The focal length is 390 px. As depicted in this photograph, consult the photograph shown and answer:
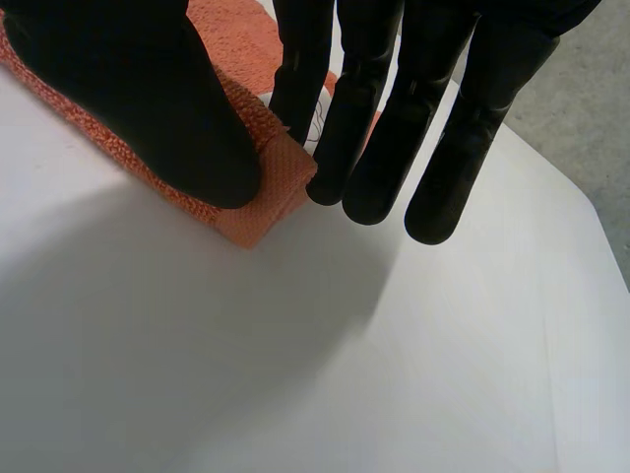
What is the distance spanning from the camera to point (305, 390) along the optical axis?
0.11m

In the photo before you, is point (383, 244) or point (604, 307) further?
point (604, 307)

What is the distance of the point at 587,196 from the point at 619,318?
339 mm

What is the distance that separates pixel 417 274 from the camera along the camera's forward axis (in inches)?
7.32

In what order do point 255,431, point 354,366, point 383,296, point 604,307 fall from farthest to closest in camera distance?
point 604,307, point 383,296, point 354,366, point 255,431

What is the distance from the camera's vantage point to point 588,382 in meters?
0.21

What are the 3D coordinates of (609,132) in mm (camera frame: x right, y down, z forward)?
(412, -139, 531)

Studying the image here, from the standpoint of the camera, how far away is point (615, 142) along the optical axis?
0.53m

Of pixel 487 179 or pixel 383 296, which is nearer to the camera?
pixel 383 296

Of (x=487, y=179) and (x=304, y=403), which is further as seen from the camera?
(x=487, y=179)

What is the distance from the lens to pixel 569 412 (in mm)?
184

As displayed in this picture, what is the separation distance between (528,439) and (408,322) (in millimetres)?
67

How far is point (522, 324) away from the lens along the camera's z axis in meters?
0.21

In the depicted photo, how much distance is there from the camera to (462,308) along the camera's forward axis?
187 mm

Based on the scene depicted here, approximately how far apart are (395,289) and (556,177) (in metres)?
0.48

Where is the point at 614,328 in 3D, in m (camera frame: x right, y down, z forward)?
(0.228, 0.072, 0.288)

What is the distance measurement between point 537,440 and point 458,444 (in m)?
0.05

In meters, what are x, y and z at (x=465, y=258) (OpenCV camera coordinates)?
(0.088, 0.015, 0.223)

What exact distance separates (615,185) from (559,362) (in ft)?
1.59

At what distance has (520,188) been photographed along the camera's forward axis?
394mm

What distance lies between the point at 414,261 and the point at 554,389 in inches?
3.66

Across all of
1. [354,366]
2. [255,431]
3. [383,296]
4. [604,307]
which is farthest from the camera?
[604,307]

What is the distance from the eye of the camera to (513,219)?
31.6 cm
